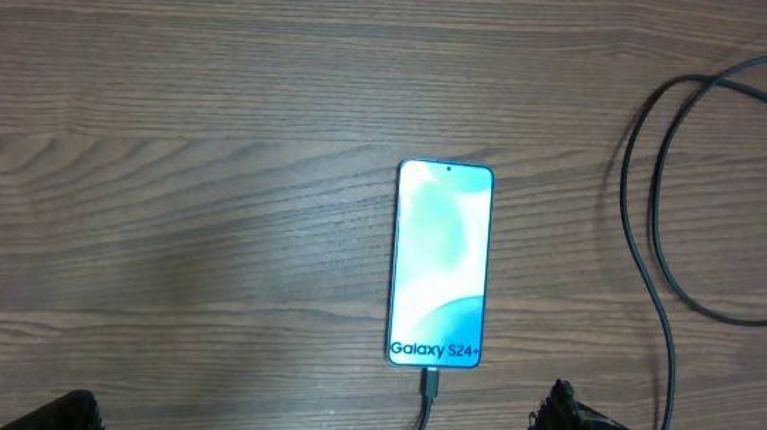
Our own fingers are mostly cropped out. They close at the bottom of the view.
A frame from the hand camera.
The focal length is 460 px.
**Tell me the sideways offset of the phone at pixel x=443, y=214 relative to the end effector.
1. right by 9.0 cm
2. left by 9.0 cm**
1.

**What distance is the phone from the camera at?
1. 16.1 cm
2. 35.2 cm**
2.

